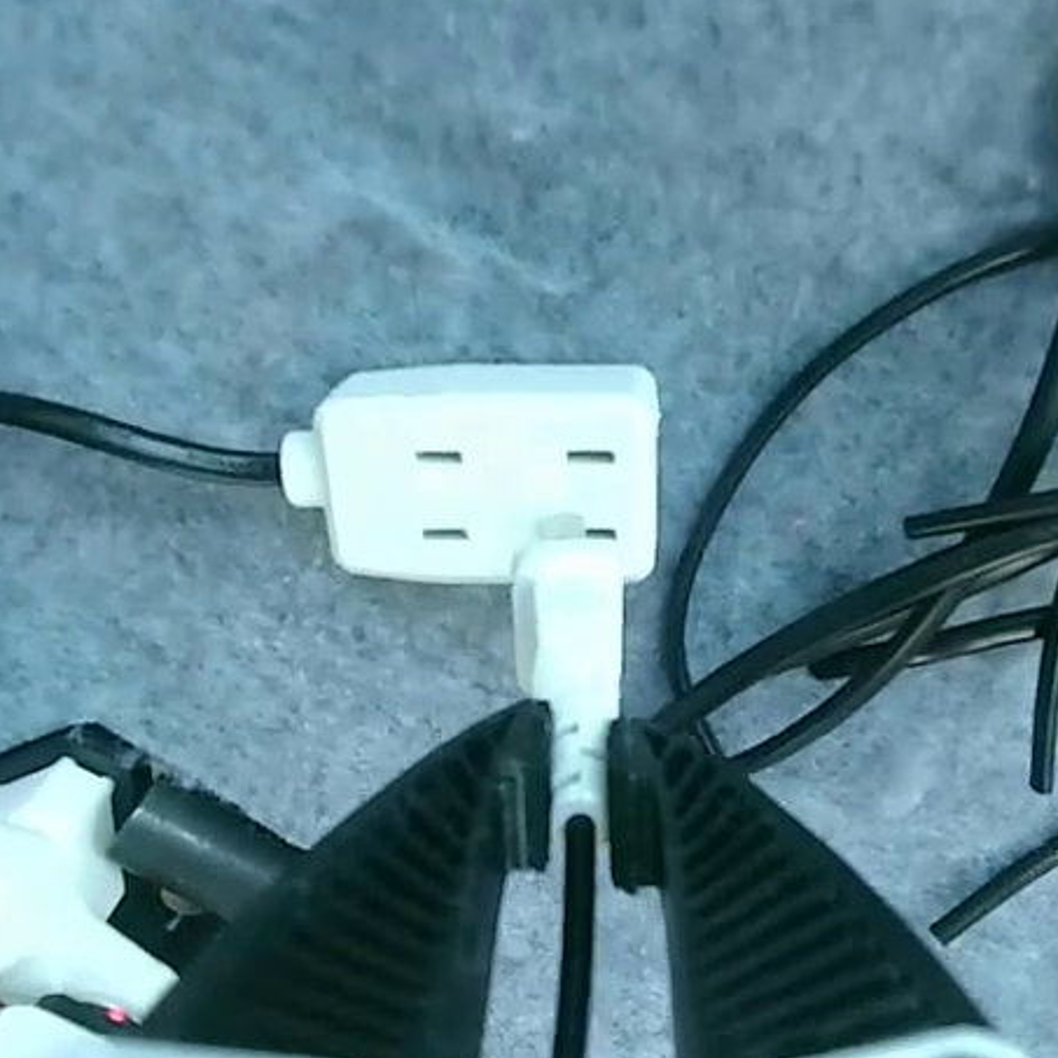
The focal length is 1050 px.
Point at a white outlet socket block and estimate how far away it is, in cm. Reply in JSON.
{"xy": [437, 468], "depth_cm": 15.0}
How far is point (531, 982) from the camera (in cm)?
21.9
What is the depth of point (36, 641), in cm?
18.6
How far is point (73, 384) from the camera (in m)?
0.167
